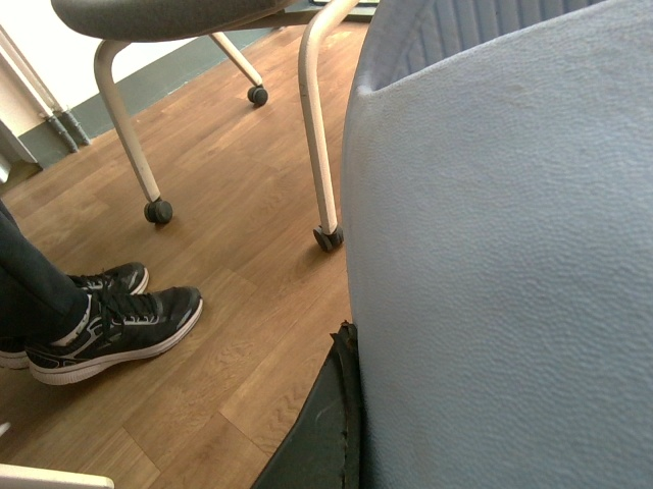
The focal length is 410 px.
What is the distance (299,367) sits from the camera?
0.607 m

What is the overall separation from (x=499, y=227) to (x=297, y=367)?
22.82 inches

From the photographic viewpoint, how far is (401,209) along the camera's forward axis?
0.068 m

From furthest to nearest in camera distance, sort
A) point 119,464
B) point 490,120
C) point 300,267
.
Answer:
1. point 300,267
2. point 119,464
3. point 490,120

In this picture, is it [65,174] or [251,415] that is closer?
[251,415]

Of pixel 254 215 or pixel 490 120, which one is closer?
pixel 490 120

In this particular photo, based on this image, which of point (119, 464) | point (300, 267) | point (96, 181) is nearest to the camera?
point (119, 464)

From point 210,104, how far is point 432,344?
53.85 inches

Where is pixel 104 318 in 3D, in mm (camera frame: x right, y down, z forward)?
(-325, 100, 595)

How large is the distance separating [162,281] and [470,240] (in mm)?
812

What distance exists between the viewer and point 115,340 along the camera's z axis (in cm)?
60.4

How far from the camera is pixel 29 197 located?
1140 mm

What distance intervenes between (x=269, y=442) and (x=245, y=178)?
60.9cm

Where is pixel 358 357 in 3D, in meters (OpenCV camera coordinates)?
(0.006, 0.020, 0.076)

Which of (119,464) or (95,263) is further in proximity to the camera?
(95,263)

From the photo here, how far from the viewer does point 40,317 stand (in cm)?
53.3

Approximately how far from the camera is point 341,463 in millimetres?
61

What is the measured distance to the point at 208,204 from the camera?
92.9 cm

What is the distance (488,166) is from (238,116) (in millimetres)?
1221

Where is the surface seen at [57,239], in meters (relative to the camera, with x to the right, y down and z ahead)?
(-0.643, -0.025, 0.968)

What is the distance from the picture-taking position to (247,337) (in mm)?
664

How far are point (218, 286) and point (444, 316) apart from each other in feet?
2.371

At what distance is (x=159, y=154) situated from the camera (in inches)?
44.98
